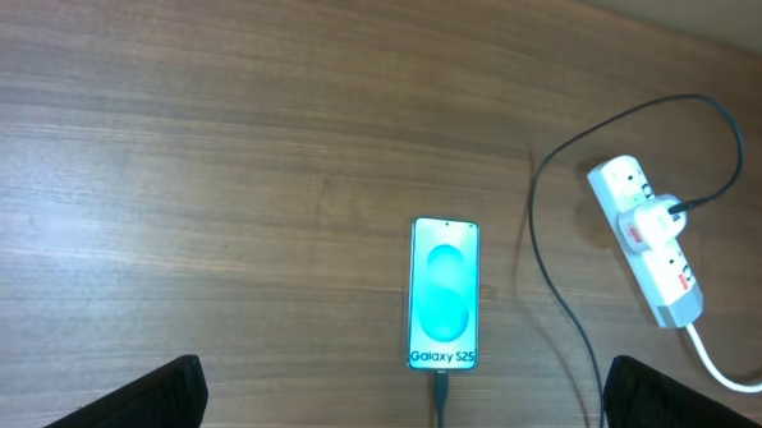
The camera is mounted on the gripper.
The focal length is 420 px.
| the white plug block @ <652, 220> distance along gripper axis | 32.9 cm |
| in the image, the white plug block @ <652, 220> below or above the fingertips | above |
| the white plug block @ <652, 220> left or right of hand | right |
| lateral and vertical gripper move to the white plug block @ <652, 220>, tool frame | right: 25.8 cm / down: 11.0 cm |
